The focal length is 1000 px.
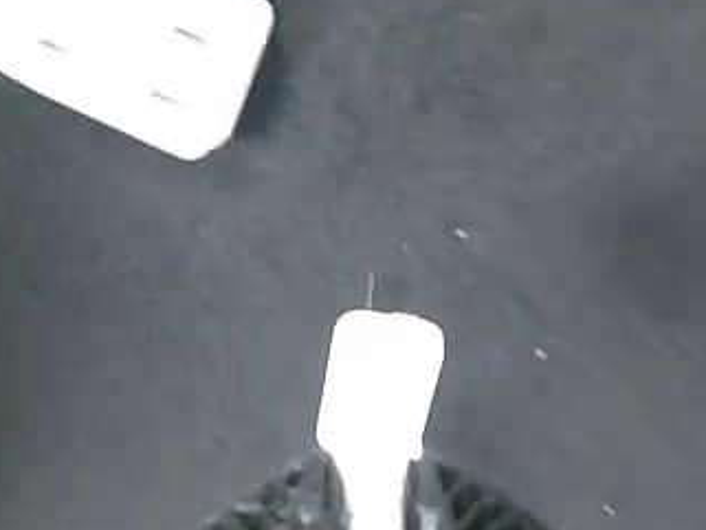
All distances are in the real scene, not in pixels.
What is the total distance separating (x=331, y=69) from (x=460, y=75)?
25mm

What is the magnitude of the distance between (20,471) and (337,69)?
0.384 feet

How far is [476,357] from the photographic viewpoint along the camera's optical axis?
0.689ft

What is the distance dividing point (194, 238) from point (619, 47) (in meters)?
0.091

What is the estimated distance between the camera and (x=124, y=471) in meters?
0.229

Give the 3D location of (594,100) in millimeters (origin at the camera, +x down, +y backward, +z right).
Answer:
(-31, -190, 46)

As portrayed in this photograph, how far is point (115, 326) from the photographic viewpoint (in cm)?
21.7

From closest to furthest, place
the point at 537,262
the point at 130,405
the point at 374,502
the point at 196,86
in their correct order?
the point at 374,502 < the point at 196,86 < the point at 537,262 < the point at 130,405

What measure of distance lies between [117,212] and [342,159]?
0.047 m

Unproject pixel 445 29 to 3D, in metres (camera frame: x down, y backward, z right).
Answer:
(-0.044, -0.189, 0.017)

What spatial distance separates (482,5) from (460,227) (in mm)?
42

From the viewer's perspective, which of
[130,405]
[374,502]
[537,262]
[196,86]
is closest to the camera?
[374,502]

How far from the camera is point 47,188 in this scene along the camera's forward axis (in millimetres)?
208

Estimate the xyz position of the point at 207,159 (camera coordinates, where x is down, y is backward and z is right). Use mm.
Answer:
(-21, -202, -28)

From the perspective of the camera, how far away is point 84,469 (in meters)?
0.229

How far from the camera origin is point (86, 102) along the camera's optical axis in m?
0.184

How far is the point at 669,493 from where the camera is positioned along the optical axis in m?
0.216

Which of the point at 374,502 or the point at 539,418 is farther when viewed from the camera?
the point at 539,418

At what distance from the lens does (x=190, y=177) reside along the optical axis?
20.4 cm

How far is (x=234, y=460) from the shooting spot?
22.4cm

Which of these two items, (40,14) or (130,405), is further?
(130,405)

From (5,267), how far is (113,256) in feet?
0.076

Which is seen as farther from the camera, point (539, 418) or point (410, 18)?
point (539, 418)
